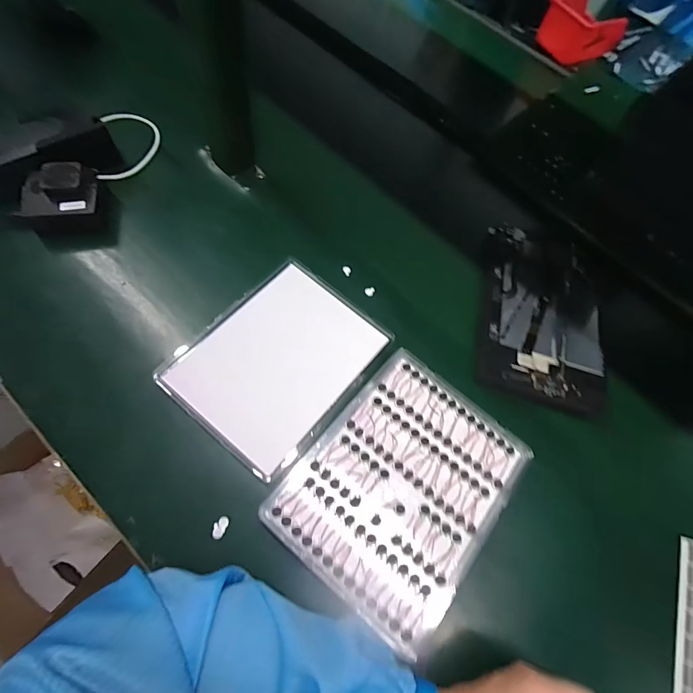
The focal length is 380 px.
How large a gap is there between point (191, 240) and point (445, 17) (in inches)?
29.32

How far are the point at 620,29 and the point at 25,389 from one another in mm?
1140

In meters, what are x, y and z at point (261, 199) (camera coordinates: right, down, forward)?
(-0.118, -0.205, 0.529)

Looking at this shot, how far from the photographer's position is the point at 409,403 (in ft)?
1.265

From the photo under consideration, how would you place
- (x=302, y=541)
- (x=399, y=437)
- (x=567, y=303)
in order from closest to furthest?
(x=302, y=541)
(x=399, y=437)
(x=567, y=303)

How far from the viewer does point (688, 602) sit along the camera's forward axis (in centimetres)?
37.0

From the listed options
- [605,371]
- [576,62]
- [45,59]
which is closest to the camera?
[605,371]

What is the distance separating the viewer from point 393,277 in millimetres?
492

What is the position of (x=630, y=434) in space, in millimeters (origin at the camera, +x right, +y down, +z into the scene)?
(325, 101, 432)

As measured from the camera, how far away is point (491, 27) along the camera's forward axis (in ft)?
2.474

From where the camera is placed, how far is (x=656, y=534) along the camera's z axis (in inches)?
15.75

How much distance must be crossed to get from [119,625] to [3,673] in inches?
2.30

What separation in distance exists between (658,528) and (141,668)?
0.491 meters

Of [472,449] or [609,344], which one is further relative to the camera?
[609,344]

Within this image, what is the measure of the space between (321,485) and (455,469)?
0.130 m

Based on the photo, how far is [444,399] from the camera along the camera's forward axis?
0.392m

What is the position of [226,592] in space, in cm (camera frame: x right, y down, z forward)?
(-9.4, 19.2, 29.2)

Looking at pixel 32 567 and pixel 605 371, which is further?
pixel 32 567

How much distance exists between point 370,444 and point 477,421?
114 millimetres

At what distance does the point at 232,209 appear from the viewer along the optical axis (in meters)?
0.521

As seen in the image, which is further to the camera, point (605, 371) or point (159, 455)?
point (605, 371)

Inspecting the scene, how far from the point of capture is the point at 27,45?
632 mm

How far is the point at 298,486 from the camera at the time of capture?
1.114 feet
